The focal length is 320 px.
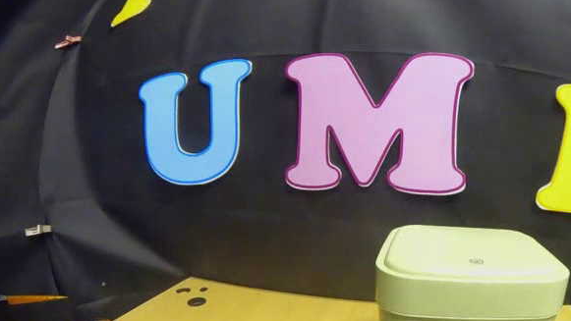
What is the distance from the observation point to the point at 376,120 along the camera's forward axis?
0.564 m

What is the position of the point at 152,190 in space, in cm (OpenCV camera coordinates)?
(-37.0, 6.8, 81.2)

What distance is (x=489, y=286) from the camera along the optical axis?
0.204 metres

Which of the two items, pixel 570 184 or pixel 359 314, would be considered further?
pixel 359 314

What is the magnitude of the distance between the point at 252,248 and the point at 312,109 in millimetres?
398

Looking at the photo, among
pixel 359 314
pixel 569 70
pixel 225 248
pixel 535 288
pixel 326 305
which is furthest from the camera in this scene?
pixel 225 248

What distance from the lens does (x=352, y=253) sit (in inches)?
25.37

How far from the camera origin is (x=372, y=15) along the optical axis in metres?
0.544

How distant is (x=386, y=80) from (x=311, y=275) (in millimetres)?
522

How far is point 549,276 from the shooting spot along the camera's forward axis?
0.183 metres

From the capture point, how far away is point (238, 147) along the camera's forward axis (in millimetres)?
689

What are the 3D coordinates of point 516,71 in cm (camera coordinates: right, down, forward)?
(38.3, -21.1, 44.4)

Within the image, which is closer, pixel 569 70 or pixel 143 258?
pixel 569 70

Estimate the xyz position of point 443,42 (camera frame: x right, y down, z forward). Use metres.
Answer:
(0.257, -0.261, 0.496)

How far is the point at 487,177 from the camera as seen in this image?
49.4 cm

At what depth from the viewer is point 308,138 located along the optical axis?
62.4 centimetres

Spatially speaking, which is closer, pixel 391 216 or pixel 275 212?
pixel 391 216

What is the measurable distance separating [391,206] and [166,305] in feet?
2.208

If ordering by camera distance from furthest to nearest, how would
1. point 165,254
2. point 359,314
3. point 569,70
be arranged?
point 165,254, point 359,314, point 569,70

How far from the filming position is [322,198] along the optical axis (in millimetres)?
639

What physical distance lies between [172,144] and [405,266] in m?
0.639

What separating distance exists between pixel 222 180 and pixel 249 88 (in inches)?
9.17

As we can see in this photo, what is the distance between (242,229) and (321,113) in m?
0.357
